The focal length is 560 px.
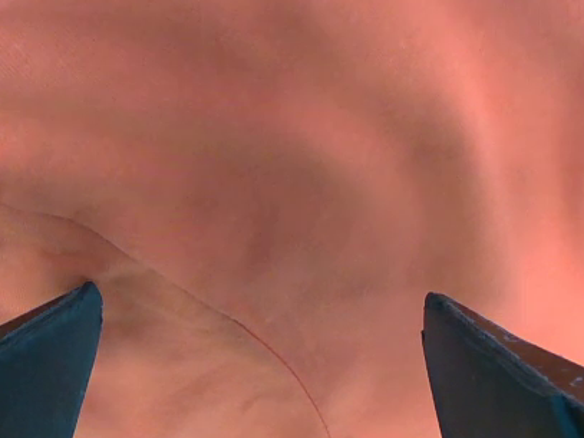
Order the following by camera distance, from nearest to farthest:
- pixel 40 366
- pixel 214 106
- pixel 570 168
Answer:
1. pixel 40 366
2. pixel 214 106
3. pixel 570 168

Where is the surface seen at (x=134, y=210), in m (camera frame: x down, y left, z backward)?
(-0.002, 0.041, -0.145)

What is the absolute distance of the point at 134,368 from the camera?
17.1cm

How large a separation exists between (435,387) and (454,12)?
3.57 inches

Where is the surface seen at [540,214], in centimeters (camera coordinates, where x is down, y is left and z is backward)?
(-0.1, -7.6, -17.2)

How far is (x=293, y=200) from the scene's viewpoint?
0.15 meters

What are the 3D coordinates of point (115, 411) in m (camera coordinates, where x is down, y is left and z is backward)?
(0.062, 0.057, -0.179)

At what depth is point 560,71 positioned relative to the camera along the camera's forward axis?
149 mm

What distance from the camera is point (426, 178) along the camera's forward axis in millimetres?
158

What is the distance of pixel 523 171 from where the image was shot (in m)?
0.16

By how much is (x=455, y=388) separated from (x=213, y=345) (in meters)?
0.08

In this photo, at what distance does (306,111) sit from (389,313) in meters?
0.07

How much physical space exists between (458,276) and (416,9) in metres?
0.08

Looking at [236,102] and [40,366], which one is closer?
[40,366]

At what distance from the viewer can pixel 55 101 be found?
127 millimetres

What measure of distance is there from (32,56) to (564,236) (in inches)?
6.27

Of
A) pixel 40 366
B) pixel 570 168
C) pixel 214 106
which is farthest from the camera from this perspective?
pixel 570 168

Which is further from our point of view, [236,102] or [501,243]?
[501,243]

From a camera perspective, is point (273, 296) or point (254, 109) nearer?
point (254, 109)

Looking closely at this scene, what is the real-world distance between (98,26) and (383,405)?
156 mm

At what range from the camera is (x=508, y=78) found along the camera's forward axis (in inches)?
5.79

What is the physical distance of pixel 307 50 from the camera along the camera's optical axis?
0.13 meters

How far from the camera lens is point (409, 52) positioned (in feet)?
0.45
